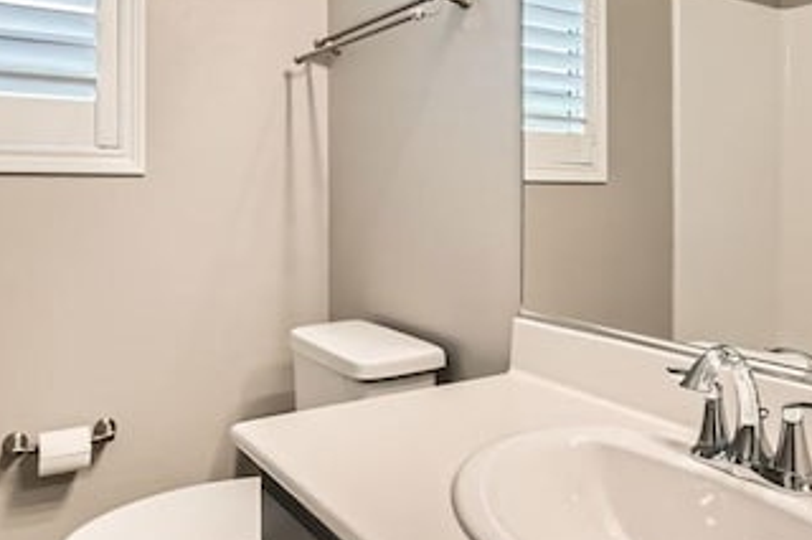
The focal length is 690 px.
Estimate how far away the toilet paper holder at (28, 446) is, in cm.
152.0
